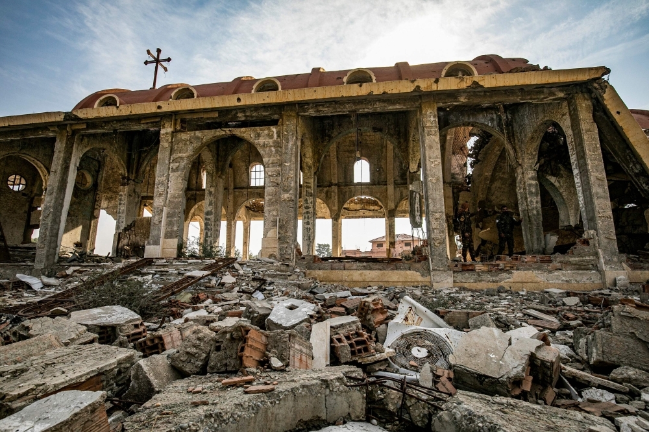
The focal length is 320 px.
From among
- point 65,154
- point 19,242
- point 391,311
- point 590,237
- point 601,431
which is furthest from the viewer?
point 19,242

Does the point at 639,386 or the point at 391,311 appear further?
the point at 391,311

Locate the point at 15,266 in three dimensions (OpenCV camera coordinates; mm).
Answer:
(-10381, 1688, 10844)

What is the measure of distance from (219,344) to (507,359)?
2688 mm

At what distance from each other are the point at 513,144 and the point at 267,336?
11778 mm

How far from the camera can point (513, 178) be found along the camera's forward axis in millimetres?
14609

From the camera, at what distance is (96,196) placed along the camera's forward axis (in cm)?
1625

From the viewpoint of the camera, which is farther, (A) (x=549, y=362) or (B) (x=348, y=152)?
(B) (x=348, y=152)

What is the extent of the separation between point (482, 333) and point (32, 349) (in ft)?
14.8

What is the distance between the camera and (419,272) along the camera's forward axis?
9.20 meters

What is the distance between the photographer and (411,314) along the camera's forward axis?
15.3 ft

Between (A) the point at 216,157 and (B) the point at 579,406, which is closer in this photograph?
(B) the point at 579,406

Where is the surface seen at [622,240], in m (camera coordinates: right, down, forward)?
(10.52, 0.86, 11.40)

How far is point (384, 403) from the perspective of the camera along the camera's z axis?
2807 millimetres

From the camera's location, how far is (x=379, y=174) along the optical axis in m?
18.3

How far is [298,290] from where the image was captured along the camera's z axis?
7.10 metres

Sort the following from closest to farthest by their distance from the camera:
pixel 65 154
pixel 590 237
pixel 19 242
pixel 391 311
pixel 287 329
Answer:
pixel 287 329, pixel 391 311, pixel 590 237, pixel 65 154, pixel 19 242

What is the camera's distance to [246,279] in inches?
309

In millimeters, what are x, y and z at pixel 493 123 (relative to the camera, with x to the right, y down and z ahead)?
(6047, -3308, 11555)

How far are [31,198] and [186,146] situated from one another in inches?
407

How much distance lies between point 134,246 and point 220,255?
4837 mm

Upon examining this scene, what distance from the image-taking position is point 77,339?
356cm

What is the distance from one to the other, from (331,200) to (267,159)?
820cm
